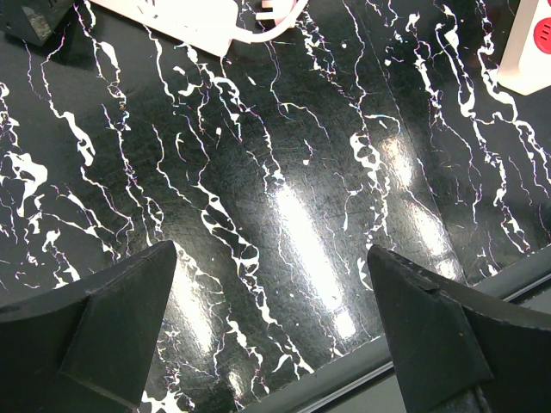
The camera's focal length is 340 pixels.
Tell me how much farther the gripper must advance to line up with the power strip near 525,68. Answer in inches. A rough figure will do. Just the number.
10

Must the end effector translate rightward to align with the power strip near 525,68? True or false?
True.

